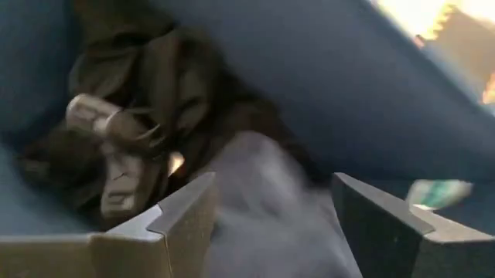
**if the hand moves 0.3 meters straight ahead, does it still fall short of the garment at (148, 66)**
no

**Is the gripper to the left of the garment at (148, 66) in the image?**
no

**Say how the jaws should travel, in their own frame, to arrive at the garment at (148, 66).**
left 0.099 meters, up 0.040 meters and forward 0.129 meters

